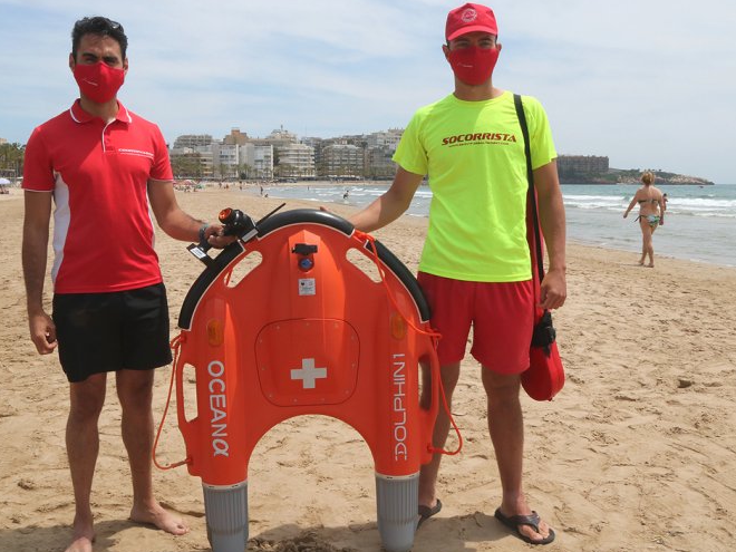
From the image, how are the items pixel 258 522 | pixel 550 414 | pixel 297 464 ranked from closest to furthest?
1. pixel 258 522
2. pixel 297 464
3. pixel 550 414

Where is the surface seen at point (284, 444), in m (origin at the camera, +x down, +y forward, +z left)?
(1.05, 4.14, 0.52)

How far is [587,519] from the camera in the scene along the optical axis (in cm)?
327

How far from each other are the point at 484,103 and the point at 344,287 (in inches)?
40.5

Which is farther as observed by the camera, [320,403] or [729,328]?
[729,328]

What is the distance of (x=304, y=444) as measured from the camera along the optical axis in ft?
13.6

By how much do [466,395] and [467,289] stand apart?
233 centimetres

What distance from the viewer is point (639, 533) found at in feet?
10.3

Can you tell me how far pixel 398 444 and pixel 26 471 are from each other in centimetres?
225

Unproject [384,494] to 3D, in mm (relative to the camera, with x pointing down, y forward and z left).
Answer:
(925, 2813, -68)

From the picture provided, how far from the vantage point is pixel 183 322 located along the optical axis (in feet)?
8.66

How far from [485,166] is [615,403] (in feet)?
9.31

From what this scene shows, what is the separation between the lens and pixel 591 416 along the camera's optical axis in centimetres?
465

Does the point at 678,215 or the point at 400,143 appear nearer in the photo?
the point at 400,143

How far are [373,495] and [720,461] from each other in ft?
6.88

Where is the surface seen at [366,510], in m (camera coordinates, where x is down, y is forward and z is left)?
(1.17, 3.33, 0.01)

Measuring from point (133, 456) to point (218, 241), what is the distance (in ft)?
3.83

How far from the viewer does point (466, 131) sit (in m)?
2.87

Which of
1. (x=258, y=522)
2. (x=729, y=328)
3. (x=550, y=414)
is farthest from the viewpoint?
(x=729, y=328)

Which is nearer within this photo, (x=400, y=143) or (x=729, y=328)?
(x=400, y=143)

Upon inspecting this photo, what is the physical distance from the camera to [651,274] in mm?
12378

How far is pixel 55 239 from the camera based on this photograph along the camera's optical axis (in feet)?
8.96

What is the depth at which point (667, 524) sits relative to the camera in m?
3.22
